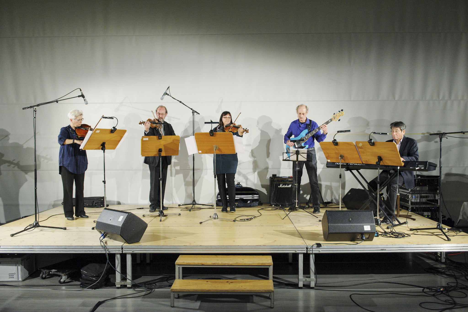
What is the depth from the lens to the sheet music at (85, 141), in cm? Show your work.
Opposite edges: (91, 130), (80, 148)
True span across the view ≈ 26.4 cm
Apparent span = √((91 - 80)² + (148 - 130)²) = 21 px
Focal length ≈ 320 px
Depth = focal length · true span / apparent span = 320 · 26.4 / 21 = 402.3 cm
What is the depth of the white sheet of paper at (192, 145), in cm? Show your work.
Opposite edges: (189, 136), (193, 153)
True span across the view ≈ 23.8 cm
Apparent span = √((193 - 189)² + (153 - 136)²) = 17 px
Depth = focal length · true span / apparent span = 320 · 23.8 / 17 = 448.0 cm
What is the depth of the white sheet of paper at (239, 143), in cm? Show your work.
Opposite edges: (235, 135), (238, 153)
True span across the view ≈ 24.1 cm
Apparent span = √((238 - 235)² + (153 - 135)²) = 18 px
Depth = focal length · true span / apparent span = 320 · 24.1 / 18 = 428.4 cm
